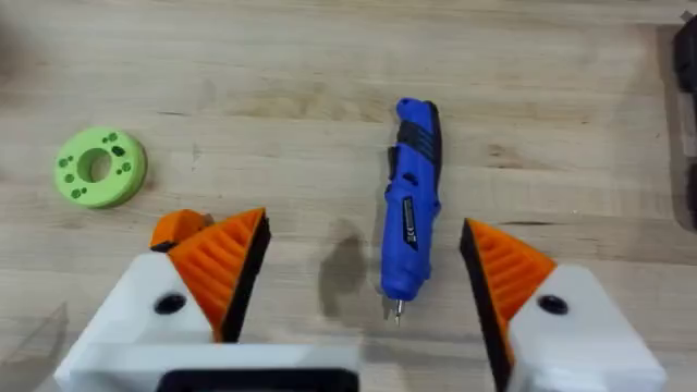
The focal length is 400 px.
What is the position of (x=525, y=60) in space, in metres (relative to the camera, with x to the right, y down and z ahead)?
(0.197, -0.149, 0.455)

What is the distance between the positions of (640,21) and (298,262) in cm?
47.8

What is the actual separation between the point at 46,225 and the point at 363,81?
381 mm

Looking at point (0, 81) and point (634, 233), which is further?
point (0, 81)

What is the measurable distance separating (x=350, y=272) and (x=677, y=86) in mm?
417

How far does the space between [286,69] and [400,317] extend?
302mm

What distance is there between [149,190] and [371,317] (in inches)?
10.84

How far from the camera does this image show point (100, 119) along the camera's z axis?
455 millimetres

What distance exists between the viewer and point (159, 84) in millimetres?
462

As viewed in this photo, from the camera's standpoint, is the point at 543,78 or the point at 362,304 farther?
the point at 543,78

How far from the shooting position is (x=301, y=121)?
447 mm

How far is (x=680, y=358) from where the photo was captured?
384 mm

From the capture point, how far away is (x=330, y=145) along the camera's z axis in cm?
44.0

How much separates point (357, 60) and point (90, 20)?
32.9cm

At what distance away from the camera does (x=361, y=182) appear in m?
0.430

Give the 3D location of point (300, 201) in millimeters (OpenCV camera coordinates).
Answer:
(-57, 13, 428)

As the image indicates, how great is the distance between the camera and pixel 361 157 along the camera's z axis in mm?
436

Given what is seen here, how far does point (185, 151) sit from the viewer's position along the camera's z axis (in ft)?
1.455

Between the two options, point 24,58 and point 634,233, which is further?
point 24,58

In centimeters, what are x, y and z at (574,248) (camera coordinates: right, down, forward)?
(22.7, 6.0, 40.9)

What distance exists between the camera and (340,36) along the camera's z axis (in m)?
0.469
